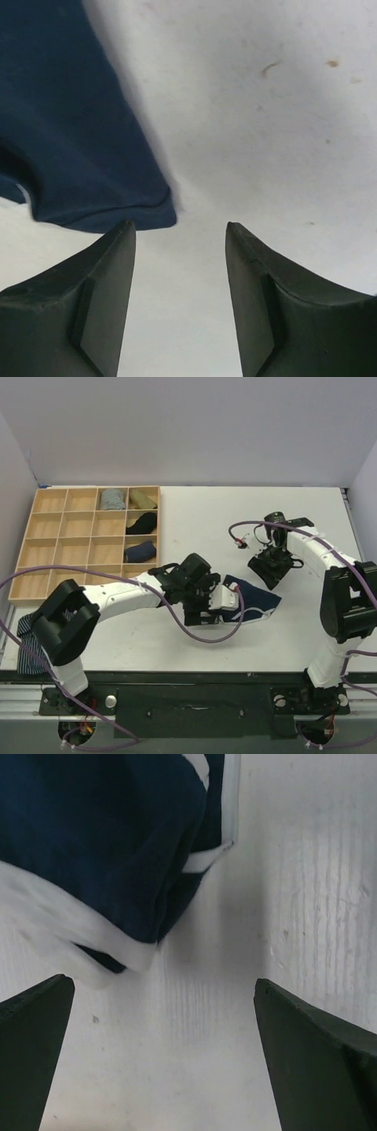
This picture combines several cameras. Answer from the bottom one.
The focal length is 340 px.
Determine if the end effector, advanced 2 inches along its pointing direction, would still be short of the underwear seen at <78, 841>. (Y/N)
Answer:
Y
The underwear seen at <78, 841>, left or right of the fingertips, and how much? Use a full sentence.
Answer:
The left-right offset of the underwear seen at <78, 841> with respect to the end effector is 1.6 inches to the left.
